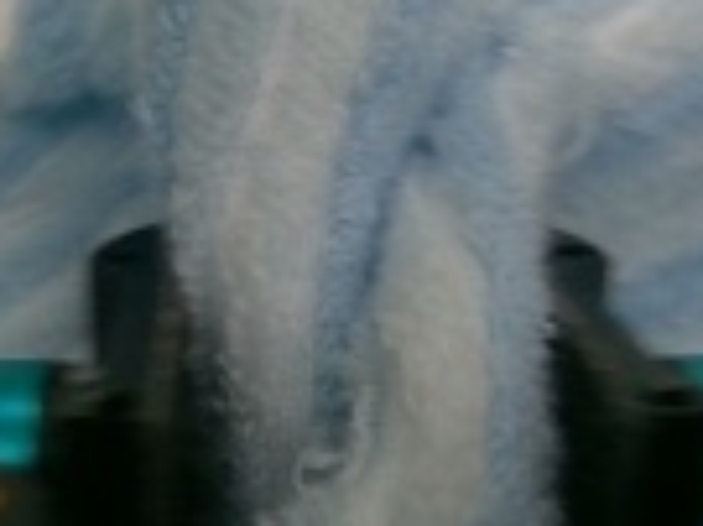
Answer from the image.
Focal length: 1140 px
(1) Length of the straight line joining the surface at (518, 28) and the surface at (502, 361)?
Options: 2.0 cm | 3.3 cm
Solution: 3.3 cm
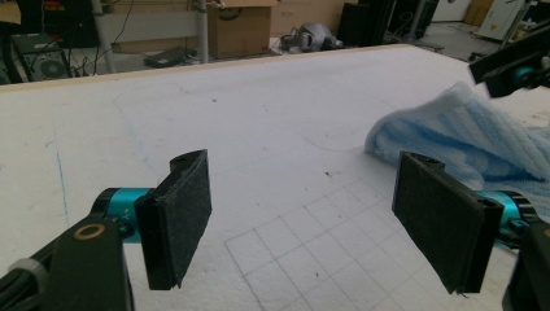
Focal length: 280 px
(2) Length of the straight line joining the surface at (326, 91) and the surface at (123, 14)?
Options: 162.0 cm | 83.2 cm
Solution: 162.0 cm
